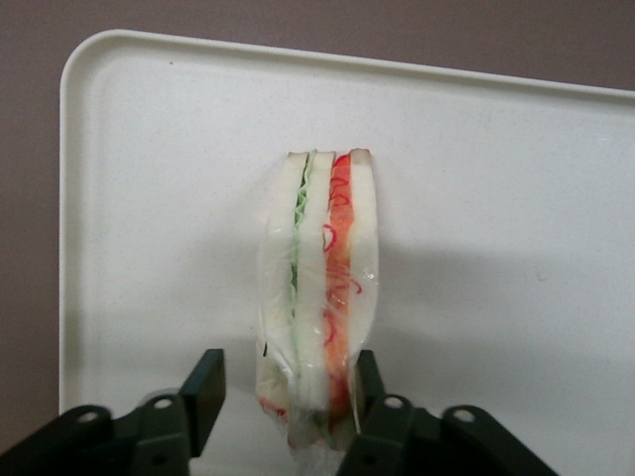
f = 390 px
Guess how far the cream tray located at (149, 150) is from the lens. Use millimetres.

218 millimeters.

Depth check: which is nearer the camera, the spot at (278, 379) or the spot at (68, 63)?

The spot at (278, 379).

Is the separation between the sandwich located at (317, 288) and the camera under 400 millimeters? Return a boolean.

True

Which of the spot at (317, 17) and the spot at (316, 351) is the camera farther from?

The spot at (317, 17).

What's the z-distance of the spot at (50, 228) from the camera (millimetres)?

228 millimeters.

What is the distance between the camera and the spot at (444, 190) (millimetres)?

220 millimeters.

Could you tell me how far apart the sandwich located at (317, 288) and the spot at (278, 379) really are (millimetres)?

40 millimeters.

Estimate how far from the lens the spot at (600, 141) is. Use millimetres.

216 millimeters.

